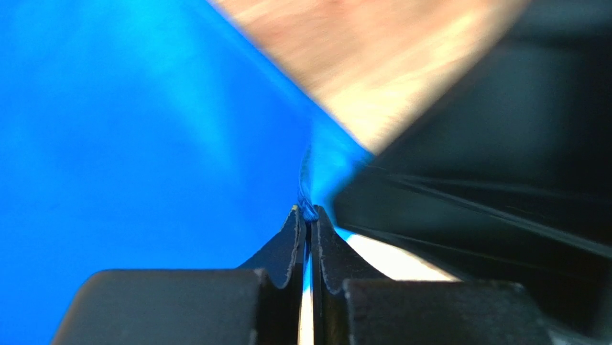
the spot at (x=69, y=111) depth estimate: 16.6 cm
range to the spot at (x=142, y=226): 18.4 cm
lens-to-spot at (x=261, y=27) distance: 18.4 cm
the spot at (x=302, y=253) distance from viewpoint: 9.1 cm
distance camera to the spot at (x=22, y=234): 16.9 cm
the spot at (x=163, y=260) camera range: 19.0 cm
